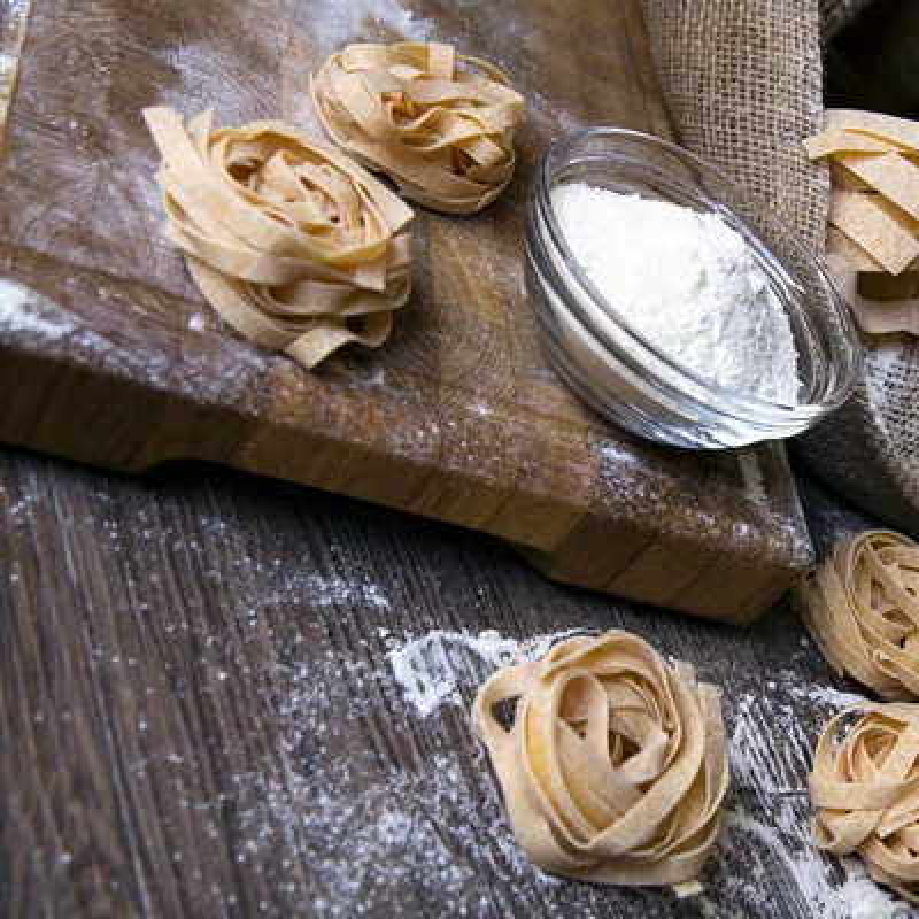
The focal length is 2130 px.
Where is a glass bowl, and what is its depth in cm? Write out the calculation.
Location: (628, 352)
Opposite edges: (536, 180), (814, 423)
Span in pixels = √((814 - 536)² + (423 - 180)²) = 369 px
Actual span ≈ 9.8 cm
Depth = focal length · actual span / span in pixels = 2130 · 9.8 / 369 = 56.6 cm
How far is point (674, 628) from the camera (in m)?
0.60
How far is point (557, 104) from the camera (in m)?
0.66
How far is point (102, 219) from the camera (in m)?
0.51
